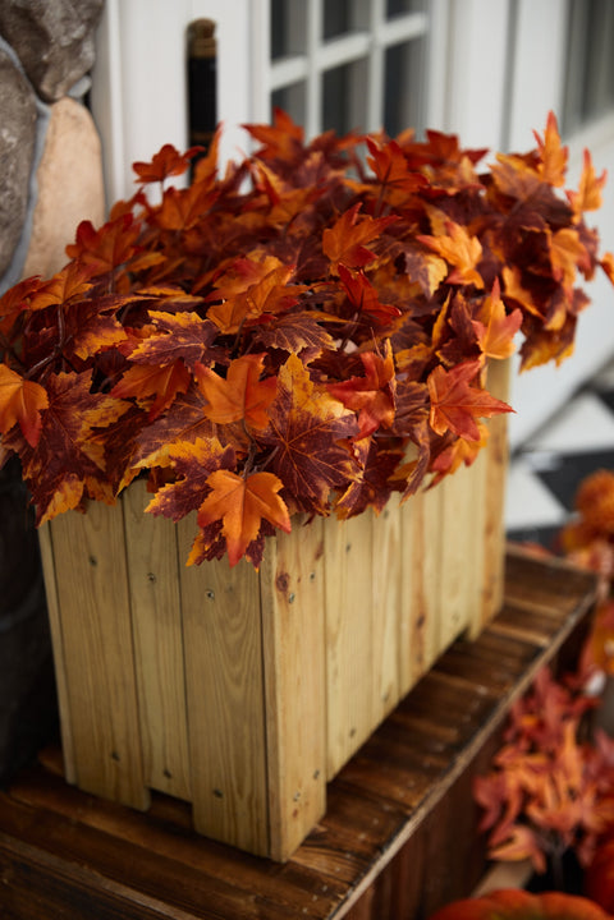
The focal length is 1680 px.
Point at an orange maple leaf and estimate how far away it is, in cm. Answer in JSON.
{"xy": [243, 507], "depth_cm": 133.4}
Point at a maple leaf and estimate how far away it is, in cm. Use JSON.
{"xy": [308, 438], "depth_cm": 136.5}
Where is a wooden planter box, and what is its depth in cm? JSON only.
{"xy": [259, 645], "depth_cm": 149.4}
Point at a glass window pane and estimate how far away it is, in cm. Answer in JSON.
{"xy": [403, 87], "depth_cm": 238.4}
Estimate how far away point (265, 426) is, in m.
1.349
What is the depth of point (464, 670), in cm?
189.3
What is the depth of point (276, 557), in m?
1.453
